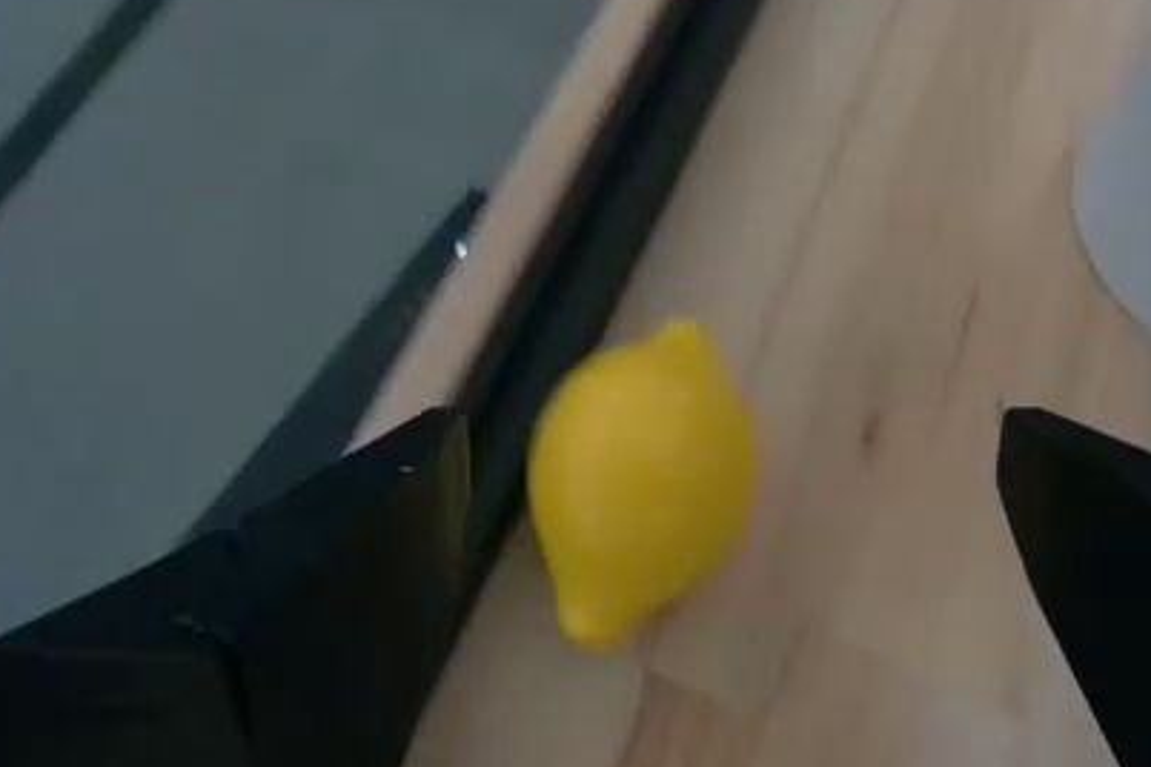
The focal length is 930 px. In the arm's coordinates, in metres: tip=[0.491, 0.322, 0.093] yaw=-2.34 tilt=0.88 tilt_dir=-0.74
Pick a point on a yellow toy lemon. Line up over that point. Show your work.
Yellow toy lemon: at (642, 476)
Spot straight below the gripper: (726, 622)
Gap right in the picture ~ -0.015 m
Gap up in the picture ~ 0.019 m
Picture right, in the arm's axes = (cos(yaw), sin(yaw)) = (cos(-2.34), sin(-2.34)) = (-0.696, -0.718)
Picture up, in the arm's axes = (-sin(yaw), cos(yaw)) = (0.718, -0.696)
Move = gap right * picture right + gap up * picture up = -0.015 * (-0.696, -0.718) + 0.019 * (0.718, -0.696) = (0.024, -0.002) m
Goal = tip + move = (0.491, 0.322) + (0.024, -0.002) = (0.515, 0.320) m
Length of the move = sqrt(0.024**2 + (-0.002)**2) = 0.024 m
Lined up already (within 0.02 m)? 0.024 >= 0.02, so no
